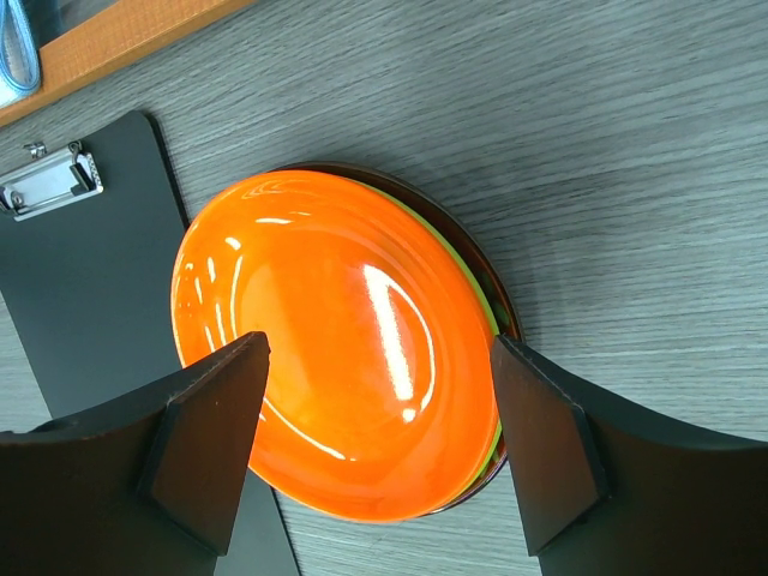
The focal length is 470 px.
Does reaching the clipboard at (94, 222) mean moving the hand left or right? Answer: left
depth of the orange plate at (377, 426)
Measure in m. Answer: ~0.19 m
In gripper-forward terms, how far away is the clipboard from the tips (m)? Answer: ~0.12 m
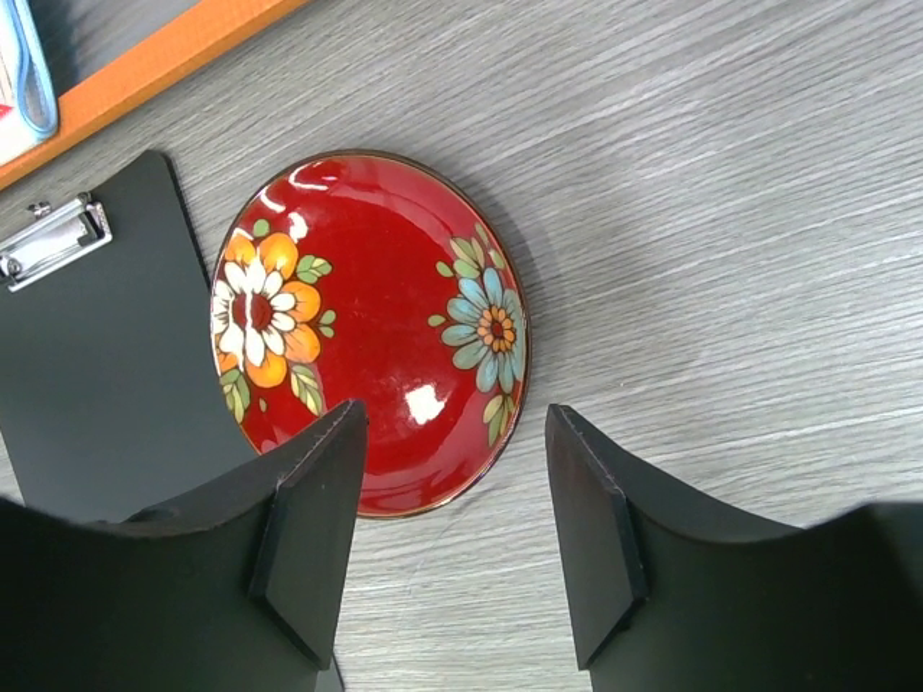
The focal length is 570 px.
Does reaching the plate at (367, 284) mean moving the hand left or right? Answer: left
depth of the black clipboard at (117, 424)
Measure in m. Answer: ~0.33 m
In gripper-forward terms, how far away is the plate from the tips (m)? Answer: ~0.08 m
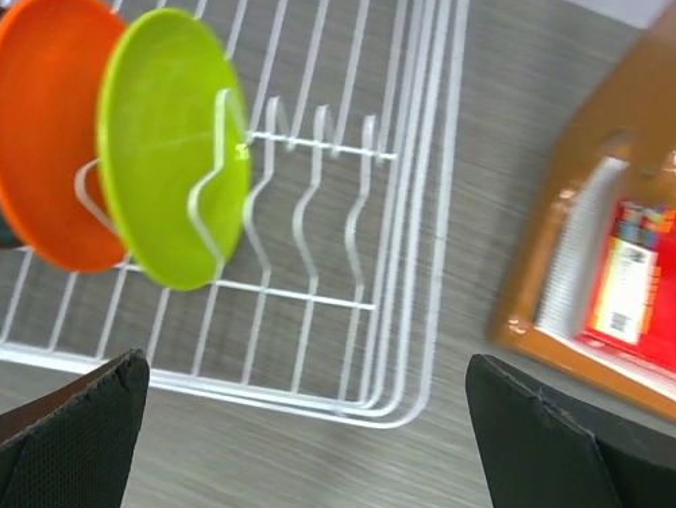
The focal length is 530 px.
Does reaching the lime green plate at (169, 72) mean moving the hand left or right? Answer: left
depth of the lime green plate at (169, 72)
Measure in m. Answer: ~0.28 m
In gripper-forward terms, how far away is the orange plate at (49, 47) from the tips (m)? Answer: ~0.19 m
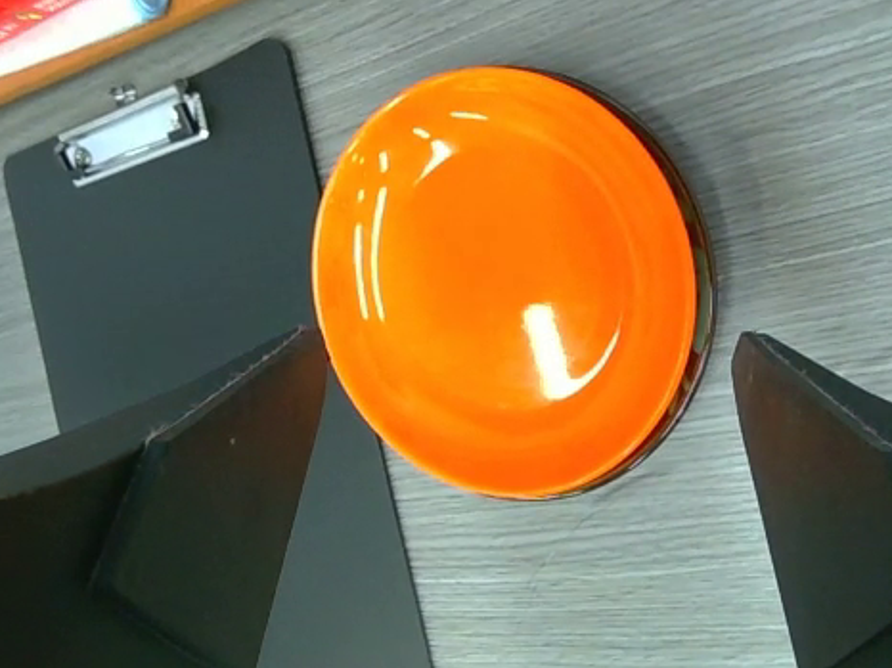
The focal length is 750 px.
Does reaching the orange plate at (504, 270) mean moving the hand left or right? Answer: left
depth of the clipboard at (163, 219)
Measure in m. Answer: ~0.36 m
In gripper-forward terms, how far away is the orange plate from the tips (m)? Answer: ~0.09 m
